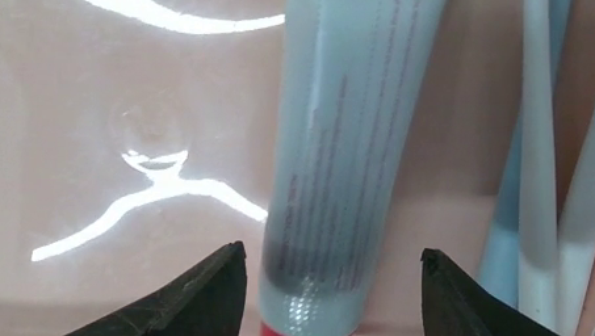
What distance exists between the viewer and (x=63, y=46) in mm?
166

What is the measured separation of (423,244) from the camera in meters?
0.173

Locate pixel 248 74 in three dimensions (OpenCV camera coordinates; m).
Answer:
(-0.013, -0.026, 0.162)

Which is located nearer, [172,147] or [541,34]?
[541,34]

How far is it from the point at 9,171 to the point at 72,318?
55 millimetres

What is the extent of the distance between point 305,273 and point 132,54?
0.255 feet

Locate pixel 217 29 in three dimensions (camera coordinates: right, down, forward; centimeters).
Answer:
(-2.1, -3.7, 15.9)

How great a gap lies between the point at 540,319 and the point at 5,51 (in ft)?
0.556

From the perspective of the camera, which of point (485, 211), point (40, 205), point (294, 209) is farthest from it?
point (40, 205)

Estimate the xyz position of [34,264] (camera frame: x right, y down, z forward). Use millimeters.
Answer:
(-86, 32, 196)

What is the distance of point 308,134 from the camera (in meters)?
0.140

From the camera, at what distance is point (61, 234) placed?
0.190m

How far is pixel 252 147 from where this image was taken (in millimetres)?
170

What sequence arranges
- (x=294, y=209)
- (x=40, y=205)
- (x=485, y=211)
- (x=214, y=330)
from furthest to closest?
(x=40, y=205), (x=485, y=211), (x=294, y=209), (x=214, y=330)

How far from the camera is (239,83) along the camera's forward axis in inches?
6.42

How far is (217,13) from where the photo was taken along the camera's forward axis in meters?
0.157

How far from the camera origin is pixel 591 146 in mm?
141

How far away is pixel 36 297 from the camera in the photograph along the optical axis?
0.201m

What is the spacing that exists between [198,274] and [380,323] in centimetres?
8.7

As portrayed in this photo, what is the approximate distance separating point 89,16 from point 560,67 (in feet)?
0.417

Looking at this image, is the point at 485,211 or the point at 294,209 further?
the point at 485,211

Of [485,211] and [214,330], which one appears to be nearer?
[214,330]

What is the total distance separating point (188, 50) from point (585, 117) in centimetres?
11.0
